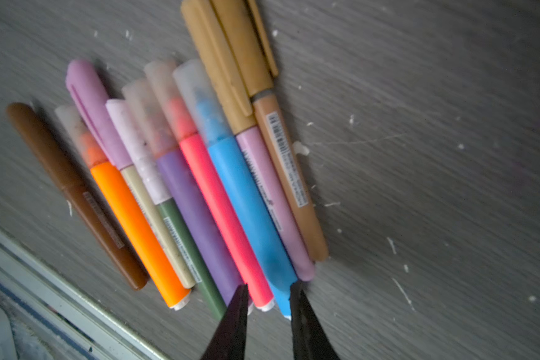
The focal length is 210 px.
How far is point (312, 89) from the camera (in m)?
0.095
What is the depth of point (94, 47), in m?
0.118
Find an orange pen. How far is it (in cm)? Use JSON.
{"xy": [113, 186], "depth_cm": 12.4}
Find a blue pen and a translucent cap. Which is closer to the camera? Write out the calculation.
Blue pen: pixel (193, 82), depth ≈ 9.8 cm
Translucent cap: pixel (67, 112), depth ≈ 11.9 cm
Compare the depths: 9.8 < 11.9
Closer to the camera: blue pen
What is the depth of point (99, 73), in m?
0.122
